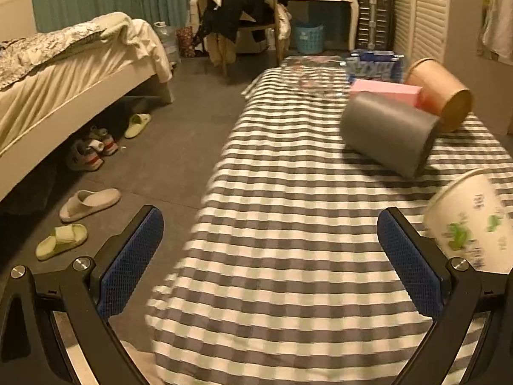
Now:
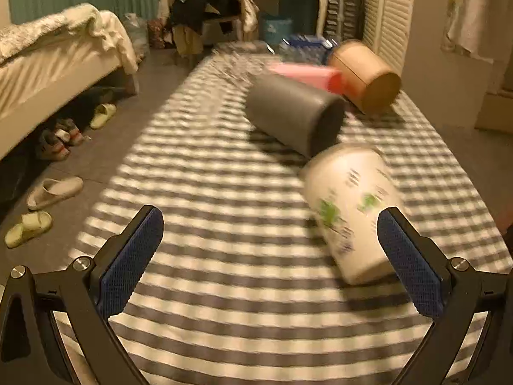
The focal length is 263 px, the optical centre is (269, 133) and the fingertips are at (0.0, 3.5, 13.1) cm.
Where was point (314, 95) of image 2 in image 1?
[416, 117]
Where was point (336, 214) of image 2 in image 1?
[468, 237]
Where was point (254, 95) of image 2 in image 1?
[350, 116]
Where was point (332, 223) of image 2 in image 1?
[463, 244]
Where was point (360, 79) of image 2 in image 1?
[441, 96]
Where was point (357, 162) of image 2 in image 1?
[478, 186]
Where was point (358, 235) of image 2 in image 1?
[487, 253]
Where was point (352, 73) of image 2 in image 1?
[432, 90]
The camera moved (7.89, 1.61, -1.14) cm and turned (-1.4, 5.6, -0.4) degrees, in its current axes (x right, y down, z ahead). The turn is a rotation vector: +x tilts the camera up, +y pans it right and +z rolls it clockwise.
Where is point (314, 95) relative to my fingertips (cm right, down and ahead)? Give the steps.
In image 1: (416, 117)
Lens distortion: too large to triangulate
Depth by eye: about 24.9 cm
Right of the camera = (x - centre x) * depth / focal length = (314 - 269) * 24.9 / 263 = 4.3 cm
Down from the camera = (y - centre y) * depth / focal length = (95 - 133) * 24.9 / 263 = -3.6 cm
From the fingertips = (right, down, depth) - fingertips = (4.3, -3.6, 24.9) - (0.0, 3.5, 13.1) = (4.3, -7.1, 11.8) cm
Would the fingertips close on that exact spot? no
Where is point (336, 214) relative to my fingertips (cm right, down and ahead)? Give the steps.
In image 1: (468, 237)
Lens distortion: too large to triangulate
Depth by eye: about 15.7 cm
Right of the camera: about 4.2 cm
Down from the camera: about 5.1 cm
From the fingertips = (right, down, depth) - fingertips = (4.2, 5.1, 15.7) - (0.0, 3.5, 13.1) = (4.2, 1.6, 2.6) cm
Would the fingertips close on that exact spot? no
